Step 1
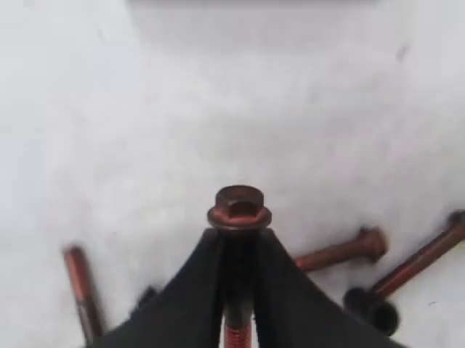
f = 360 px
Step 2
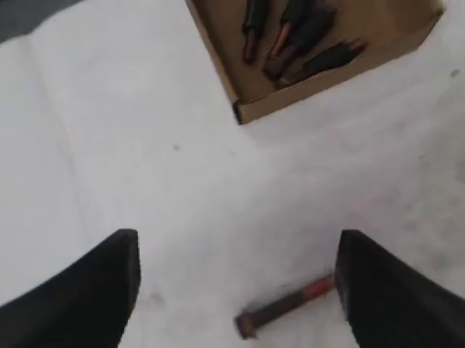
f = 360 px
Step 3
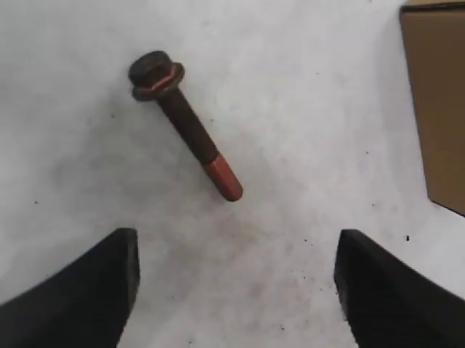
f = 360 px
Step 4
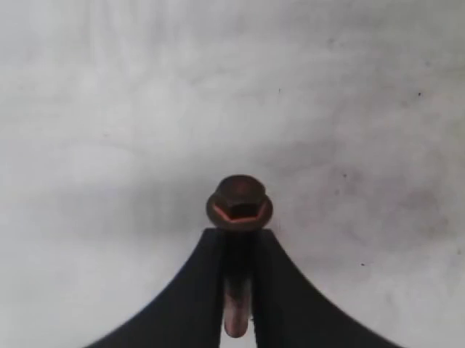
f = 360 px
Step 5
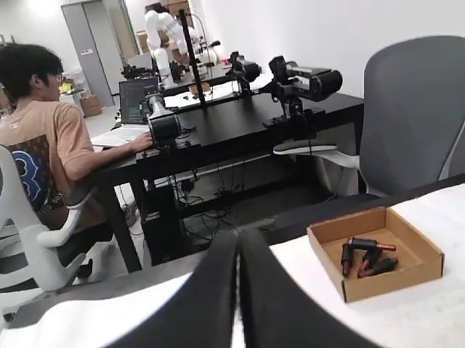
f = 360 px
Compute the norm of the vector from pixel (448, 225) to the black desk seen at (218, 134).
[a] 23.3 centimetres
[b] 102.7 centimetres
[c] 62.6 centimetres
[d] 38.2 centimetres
[b] 102.7 centimetres

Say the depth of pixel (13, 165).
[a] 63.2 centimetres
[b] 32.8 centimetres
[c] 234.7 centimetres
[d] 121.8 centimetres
[d] 121.8 centimetres

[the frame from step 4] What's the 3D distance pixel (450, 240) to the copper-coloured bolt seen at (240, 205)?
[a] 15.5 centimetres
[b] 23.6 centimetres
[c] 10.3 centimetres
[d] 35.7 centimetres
[c] 10.3 centimetres

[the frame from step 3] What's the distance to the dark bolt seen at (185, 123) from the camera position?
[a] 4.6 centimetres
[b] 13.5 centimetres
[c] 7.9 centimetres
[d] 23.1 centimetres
[b] 13.5 centimetres

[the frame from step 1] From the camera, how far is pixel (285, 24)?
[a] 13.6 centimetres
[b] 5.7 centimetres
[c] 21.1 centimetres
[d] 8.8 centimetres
[c] 21.1 centimetres

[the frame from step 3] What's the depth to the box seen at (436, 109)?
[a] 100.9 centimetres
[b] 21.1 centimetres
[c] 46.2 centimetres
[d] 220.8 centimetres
[b] 21.1 centimetres

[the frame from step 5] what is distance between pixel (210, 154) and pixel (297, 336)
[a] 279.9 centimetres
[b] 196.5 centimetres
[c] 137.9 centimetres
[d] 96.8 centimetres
[c] 137.9 centimetres

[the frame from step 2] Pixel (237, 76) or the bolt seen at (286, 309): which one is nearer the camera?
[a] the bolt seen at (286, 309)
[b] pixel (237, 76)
[a] the bolt seen at (286, 309)

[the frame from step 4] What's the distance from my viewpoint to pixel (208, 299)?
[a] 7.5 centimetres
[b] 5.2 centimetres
[a] 7.5 centimetres

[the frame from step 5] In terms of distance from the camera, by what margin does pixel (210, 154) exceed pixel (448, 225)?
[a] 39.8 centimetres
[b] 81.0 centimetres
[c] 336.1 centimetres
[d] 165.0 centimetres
[b] 81.0 centimetres

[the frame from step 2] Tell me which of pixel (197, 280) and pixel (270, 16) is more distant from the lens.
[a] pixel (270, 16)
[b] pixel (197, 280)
[a] pixel (270, 16)

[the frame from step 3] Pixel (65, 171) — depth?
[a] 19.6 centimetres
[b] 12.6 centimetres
[b] 12.6 centimetres

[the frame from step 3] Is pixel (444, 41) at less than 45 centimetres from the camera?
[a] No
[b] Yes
[b] Yes

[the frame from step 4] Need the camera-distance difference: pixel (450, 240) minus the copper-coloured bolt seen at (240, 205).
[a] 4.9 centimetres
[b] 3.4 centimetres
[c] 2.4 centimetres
[a] 4.9 centimetres

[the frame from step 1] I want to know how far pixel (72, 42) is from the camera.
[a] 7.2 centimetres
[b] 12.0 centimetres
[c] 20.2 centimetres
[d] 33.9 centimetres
[c] 20.2 centimetres

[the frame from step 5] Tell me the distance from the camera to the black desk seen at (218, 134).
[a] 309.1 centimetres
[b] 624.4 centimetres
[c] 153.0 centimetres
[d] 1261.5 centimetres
[c] 153.0 centimetres

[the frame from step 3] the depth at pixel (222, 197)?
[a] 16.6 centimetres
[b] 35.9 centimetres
[a] 16.6 centimetres

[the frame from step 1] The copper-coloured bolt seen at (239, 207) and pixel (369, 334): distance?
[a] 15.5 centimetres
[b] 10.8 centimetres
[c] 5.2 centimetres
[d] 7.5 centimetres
[c] 5.2 centimetres

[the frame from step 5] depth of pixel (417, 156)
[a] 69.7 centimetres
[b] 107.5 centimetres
[b] 107.5 centimetres

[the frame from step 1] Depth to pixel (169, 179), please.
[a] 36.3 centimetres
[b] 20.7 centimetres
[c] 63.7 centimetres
[b] 20.7 centimetres

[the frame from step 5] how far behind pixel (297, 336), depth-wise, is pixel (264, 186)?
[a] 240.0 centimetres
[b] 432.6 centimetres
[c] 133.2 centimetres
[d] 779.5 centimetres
[a] 240.0 centimetres

